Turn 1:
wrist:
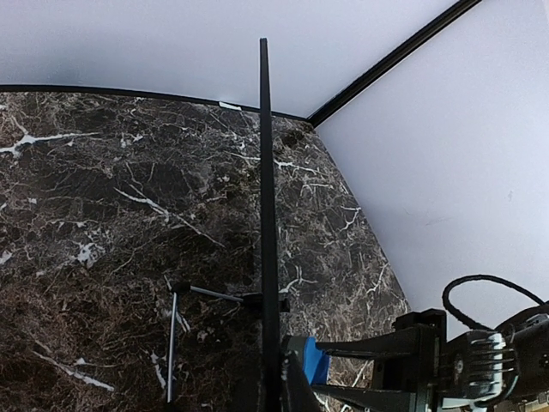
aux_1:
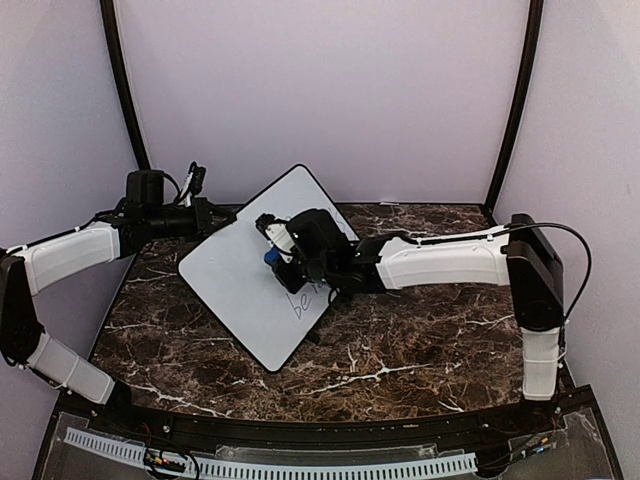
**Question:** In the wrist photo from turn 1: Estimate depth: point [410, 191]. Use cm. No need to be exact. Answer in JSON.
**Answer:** {"value_cm": 78}

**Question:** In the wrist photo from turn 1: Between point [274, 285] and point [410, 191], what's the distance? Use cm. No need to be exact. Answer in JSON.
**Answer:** {"value_cm": 79}

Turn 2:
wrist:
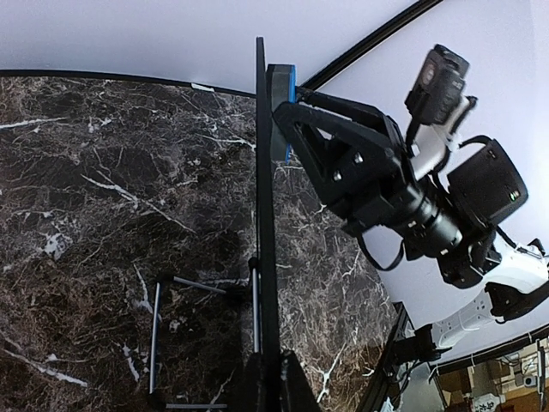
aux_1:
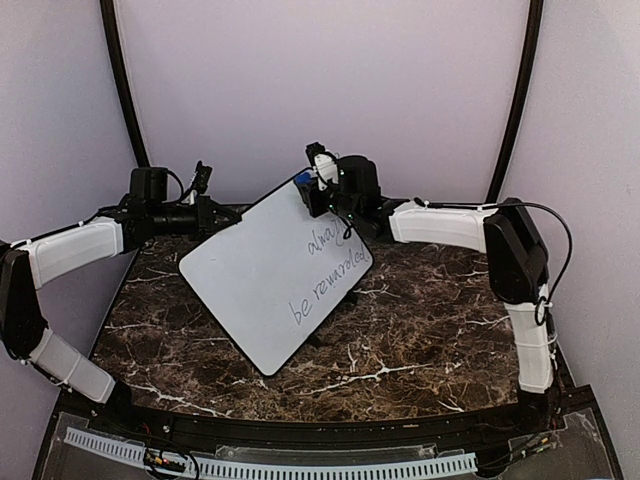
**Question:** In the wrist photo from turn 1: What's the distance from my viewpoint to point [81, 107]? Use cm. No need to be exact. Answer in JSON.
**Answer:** {"value_cm": 34}

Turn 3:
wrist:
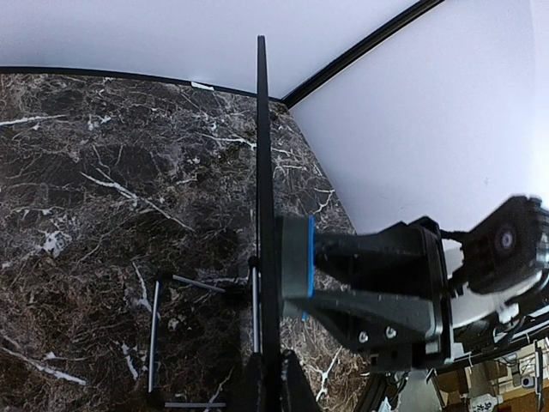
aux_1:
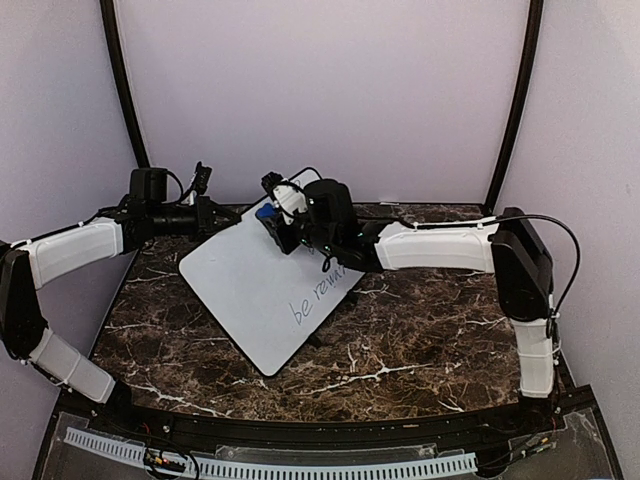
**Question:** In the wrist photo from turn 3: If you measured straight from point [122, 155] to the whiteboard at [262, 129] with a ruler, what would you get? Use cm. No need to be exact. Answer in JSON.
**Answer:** {"value_cm": 28}

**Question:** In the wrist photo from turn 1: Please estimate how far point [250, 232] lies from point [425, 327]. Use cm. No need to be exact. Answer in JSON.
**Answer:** {"value_cm": 32}

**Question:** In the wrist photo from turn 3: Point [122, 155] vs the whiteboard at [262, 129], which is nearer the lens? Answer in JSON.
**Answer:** {"value": "whiteboard at [262, 129]"}

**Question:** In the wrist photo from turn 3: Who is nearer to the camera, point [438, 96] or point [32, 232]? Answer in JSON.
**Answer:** {"value": "point [32, 232]"}

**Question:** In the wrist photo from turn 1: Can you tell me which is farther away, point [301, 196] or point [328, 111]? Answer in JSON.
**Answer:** {"value": "point [328, 111]"}

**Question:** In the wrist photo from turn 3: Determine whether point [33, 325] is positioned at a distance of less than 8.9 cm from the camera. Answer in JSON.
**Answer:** {"value": false}

